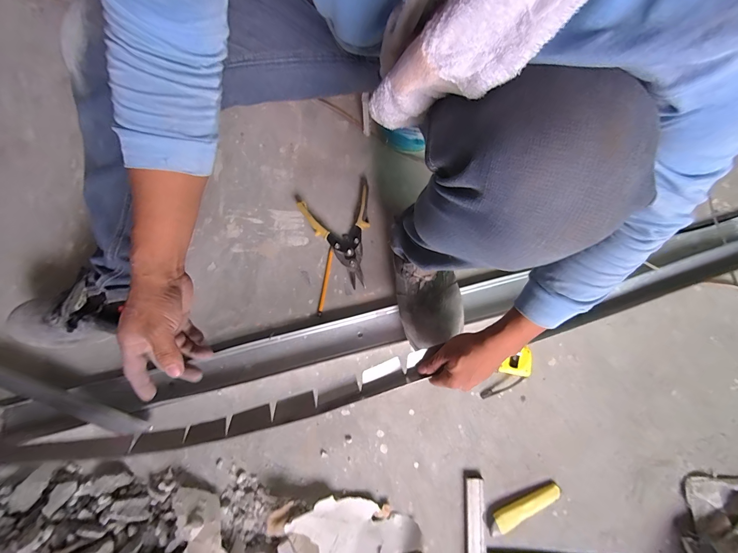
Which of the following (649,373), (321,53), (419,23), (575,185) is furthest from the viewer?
(649,373)

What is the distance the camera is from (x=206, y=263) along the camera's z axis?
0.692m

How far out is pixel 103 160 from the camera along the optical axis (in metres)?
0.449

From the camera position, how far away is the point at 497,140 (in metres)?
0.198

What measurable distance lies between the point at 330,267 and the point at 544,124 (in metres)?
0.550

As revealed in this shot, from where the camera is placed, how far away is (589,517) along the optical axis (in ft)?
1.993

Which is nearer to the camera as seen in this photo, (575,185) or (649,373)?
(575,185)

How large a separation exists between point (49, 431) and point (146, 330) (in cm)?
53.6

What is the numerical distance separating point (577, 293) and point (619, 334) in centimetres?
42.5

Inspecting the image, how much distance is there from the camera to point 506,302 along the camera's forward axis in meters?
0.673

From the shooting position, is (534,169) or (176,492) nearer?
(534,169)

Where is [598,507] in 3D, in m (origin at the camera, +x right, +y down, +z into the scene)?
(0.448, 0.452, 0.612)

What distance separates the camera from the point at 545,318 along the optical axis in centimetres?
42.3

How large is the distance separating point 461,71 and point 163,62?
11.42 inches

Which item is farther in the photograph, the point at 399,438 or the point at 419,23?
the point at 399,438

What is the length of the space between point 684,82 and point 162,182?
1.434 ft

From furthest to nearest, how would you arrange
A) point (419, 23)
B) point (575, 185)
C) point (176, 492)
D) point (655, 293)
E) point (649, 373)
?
point (649, 373), point (176, 492), point (655, 293), point (419, 23), point (575, 185)

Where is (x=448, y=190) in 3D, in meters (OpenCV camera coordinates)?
(0.066, -0.071, 0.258)

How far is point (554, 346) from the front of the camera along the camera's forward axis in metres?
0.671

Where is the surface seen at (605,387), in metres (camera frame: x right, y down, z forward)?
(0.500, 0.234, 0.660)

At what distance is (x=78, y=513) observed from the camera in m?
0.580

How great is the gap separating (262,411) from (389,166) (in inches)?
23.42

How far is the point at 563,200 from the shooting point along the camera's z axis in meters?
0.190
